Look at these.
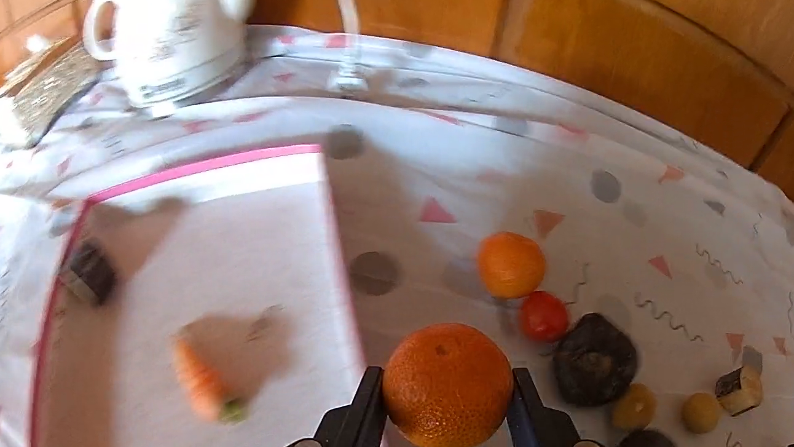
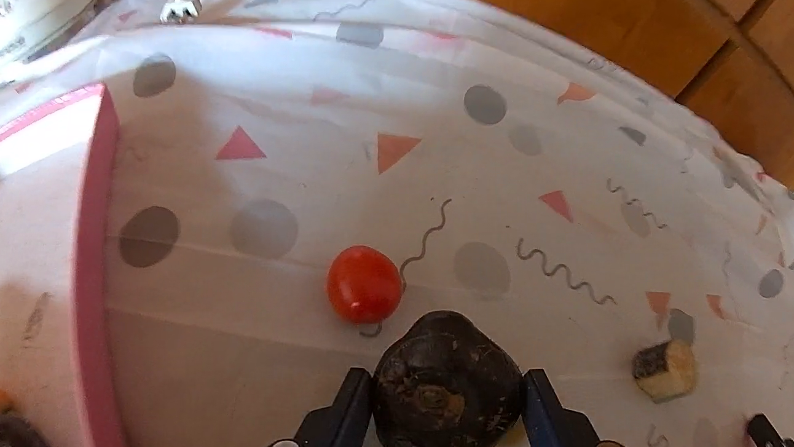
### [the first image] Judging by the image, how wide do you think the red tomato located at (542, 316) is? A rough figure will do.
About 1 inch

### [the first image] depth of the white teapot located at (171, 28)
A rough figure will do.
About 9 inches

